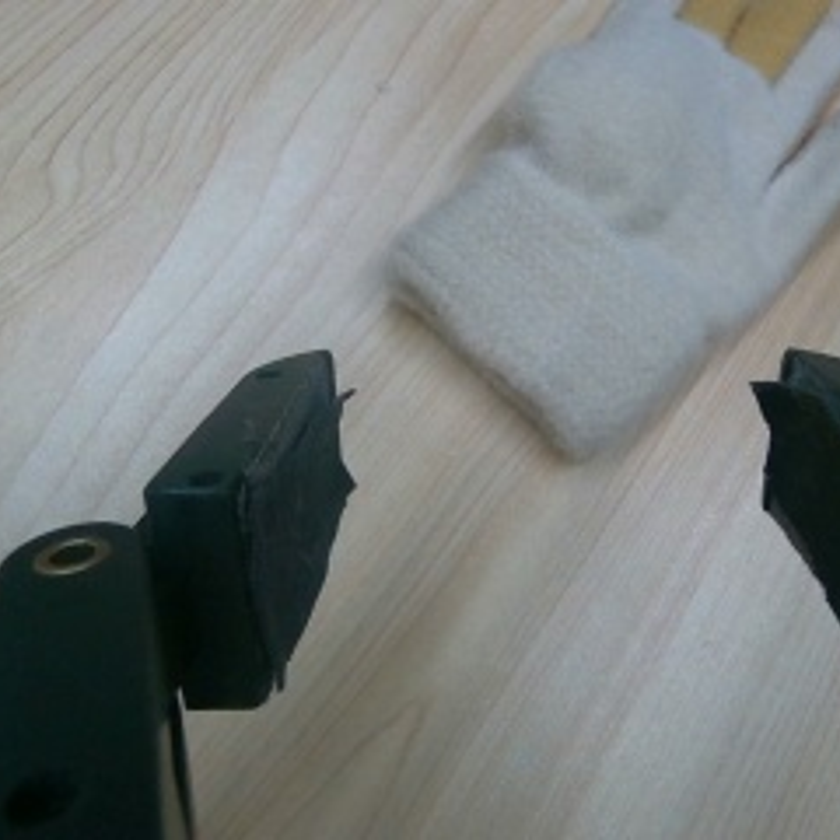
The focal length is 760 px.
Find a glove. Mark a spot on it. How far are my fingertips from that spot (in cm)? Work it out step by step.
Where the fingertips would meet: at (541, 387), depth ≈ 10.8 cm
Glove: at (628, 229), depth ≈ 20.0 cm
Ahead = object depth - fingertip depth = 20.0 - 10.8 = 9.2 cm
Right of the fingertips ≈ 2.7 cm
Down from the fingertips ≈ -4.6 cm
Straight-line distance = √(ahead² + right² + down²) = √(9.2² + 2.7² + (-4.6)²) = 10.6 cm
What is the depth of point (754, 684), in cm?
18.5
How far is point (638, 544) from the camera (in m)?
0.192
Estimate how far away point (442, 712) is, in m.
0.171
